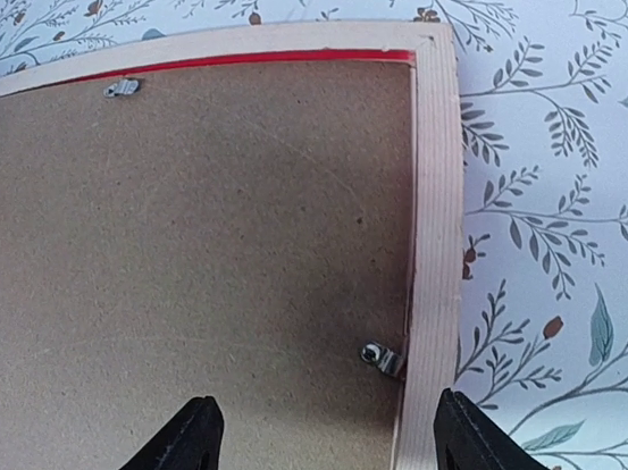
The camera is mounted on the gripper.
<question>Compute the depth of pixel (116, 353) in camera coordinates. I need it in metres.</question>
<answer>Somewhere near 0.141 m.</answer>
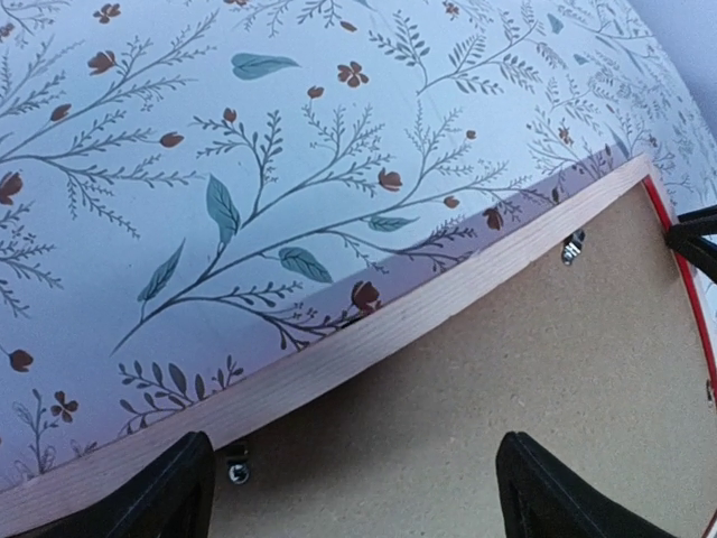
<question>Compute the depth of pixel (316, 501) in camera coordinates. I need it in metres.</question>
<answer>Somewhere near 0.126 m.</answer>
